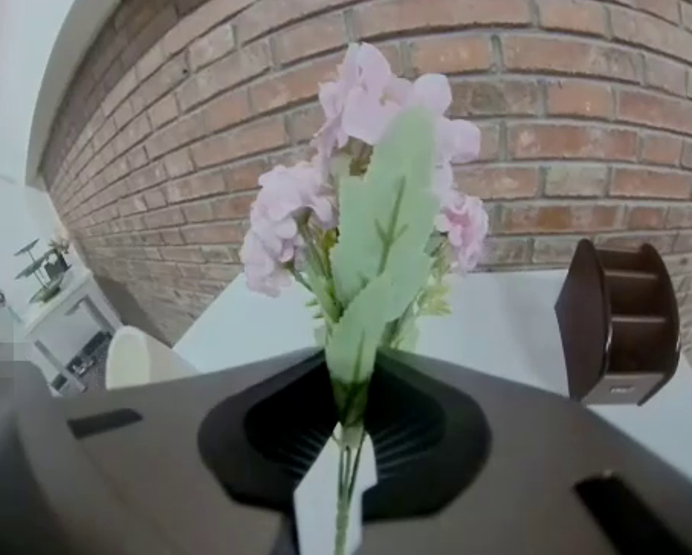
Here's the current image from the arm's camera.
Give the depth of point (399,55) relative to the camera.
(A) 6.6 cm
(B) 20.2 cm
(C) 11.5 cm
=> B
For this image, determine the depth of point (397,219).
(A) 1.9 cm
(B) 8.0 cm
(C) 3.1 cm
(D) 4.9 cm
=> B
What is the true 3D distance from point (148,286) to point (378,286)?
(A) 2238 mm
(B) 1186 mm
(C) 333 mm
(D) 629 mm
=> B
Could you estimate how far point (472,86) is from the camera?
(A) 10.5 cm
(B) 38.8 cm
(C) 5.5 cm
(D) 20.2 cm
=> D
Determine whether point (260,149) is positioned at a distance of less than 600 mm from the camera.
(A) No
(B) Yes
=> B
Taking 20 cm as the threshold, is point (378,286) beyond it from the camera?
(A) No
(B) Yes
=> A
